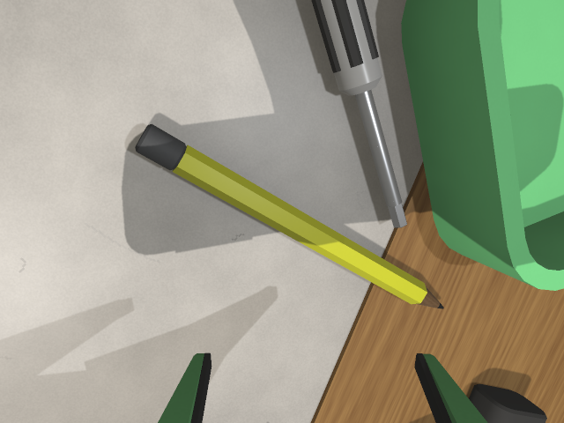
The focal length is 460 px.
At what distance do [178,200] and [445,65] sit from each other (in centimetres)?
10.7

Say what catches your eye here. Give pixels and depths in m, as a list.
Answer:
- screwdriver [358, 80]: 0.165 m
- tray [552, 129]: 0.209 m
- pencil [279, 215]: 0.170 m

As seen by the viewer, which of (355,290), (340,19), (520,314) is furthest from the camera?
(520,314)

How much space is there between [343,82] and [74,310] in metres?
0.130

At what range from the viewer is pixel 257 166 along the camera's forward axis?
177 mm

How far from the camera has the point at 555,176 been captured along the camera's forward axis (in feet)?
0.704

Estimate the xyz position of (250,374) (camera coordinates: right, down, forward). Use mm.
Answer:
(-14, 69, 195)

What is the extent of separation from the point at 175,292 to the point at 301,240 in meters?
0.053

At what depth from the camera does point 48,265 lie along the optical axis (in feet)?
0.529

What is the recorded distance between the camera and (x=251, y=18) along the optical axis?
165 mm

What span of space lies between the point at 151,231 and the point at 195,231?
0.016 metres

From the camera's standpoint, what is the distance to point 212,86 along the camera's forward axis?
0.166 metres

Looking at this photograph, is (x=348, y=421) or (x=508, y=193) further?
(x=348, y=421)

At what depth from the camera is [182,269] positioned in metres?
0.176

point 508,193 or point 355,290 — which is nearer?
point 508,193

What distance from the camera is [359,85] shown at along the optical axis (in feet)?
0.543

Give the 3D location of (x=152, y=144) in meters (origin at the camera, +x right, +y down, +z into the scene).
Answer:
(-0.043, -0.022, 0.150)

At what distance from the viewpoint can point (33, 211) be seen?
0.156 meters
